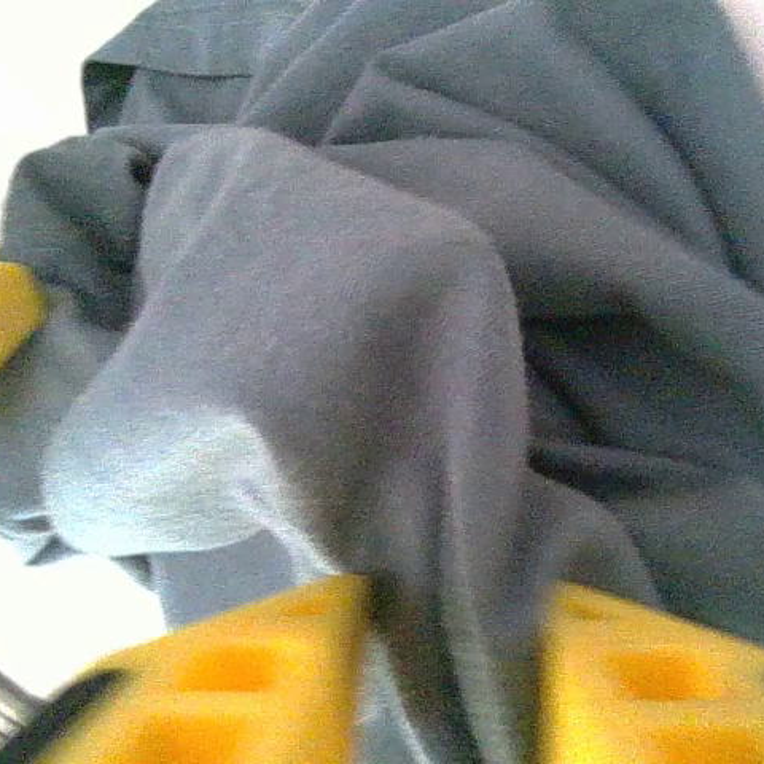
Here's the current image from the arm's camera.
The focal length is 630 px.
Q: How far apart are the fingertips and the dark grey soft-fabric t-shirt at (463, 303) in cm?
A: 4.5
